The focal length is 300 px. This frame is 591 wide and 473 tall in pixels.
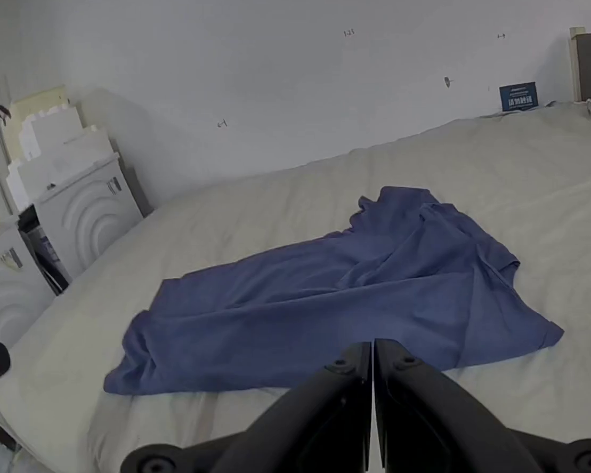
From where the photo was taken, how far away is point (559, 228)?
340mm

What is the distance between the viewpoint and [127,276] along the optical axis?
0.804 m

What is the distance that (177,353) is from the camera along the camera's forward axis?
1.448 feet

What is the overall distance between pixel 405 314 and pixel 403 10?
1.139m

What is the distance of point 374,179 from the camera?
769mm

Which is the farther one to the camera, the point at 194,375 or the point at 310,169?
the point at 310,169

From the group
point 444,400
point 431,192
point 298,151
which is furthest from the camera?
point 298,151

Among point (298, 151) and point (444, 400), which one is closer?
point (444, 400)

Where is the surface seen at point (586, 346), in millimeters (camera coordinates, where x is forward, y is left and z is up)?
(197, -285, -126)

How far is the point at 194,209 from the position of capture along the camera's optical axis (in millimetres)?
1127

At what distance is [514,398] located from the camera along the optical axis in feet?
0.680

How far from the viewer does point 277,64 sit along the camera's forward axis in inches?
44.21

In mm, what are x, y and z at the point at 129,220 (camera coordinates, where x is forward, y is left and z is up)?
(1438, 857, 63)

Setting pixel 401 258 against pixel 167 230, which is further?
pixel 167 230

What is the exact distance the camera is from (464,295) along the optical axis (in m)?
0.326

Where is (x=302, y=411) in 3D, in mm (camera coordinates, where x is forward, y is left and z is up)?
(67, 0, -43)

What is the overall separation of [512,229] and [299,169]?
845 millimetres

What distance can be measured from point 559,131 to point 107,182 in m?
1.830

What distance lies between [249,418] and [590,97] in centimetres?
140.4

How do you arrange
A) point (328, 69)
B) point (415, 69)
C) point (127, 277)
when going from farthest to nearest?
point (328, 69) → point (415, 69) → point (127, 277)

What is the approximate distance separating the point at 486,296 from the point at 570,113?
919 millimetres

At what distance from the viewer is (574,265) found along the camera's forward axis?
0.917 ft

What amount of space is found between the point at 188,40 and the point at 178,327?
123.0cm
